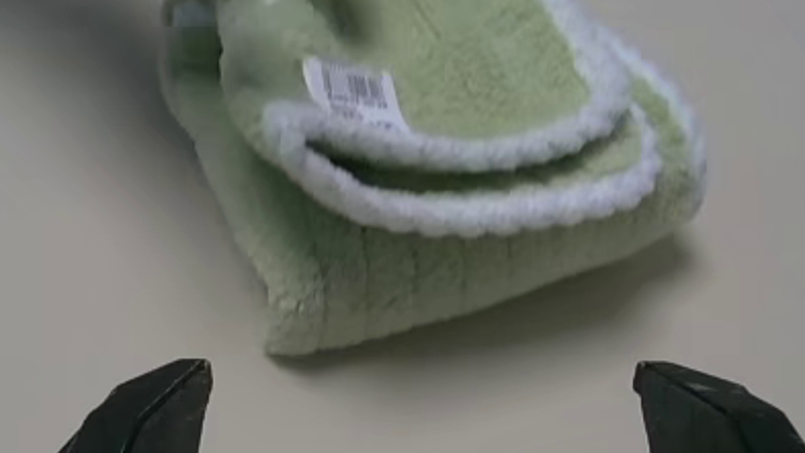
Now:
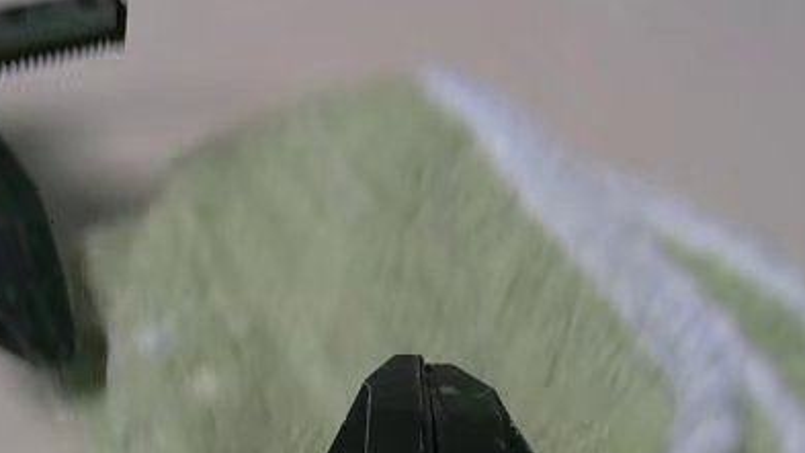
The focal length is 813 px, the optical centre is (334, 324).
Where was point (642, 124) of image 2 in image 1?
[653, 12]
